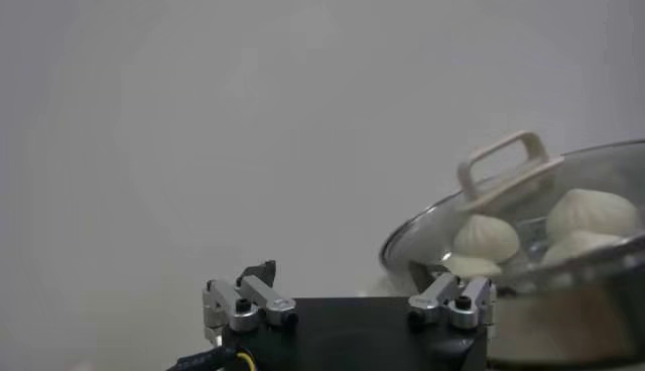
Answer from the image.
Q1. Let me know the depth of the point at (307,126). A rough figure will do.
A1. about 0.61 meters

Q2. Please report the distance between the lens and the point at (466,42). A rough figure will do.
A2. about 0.65 meters

Q3. what is distance of the point at (196,294) to the camera
A rough figure will do.
A3. about 0.59 meters

Q4. Give me the direct distance from the point at (338,46) to the point at (551,326). A rough figure will do.
A4. about 0.56 meters

Q5. What depth does the camera see the point at (229,109) at? A rough figure will do.
A5. about 0.59 meters

